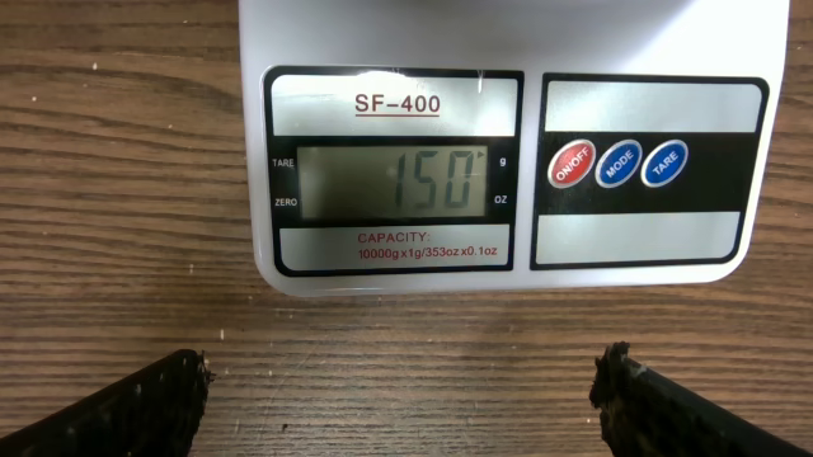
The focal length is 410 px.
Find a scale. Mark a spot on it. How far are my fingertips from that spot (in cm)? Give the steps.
Where the fingertips would meet: pixel (404, 375), depth ≈ 9.5 cm
Scale: pixel (510, 51), depth ≈ 10.9 cm
Forward = object depth − fingertip depth = 10.9 − 9.5 = 1.4 cm
Right of the fingertips ≈ 2.8 cm
Down from the fingertips ≈ -8.1 cm
Distance = √(forward² + right² + down²) = √(1.4² + 2.8² + (-8.1)²) = 8.7 cm
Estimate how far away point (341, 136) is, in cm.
10.9
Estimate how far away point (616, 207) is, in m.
0.122
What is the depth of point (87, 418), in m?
0.063
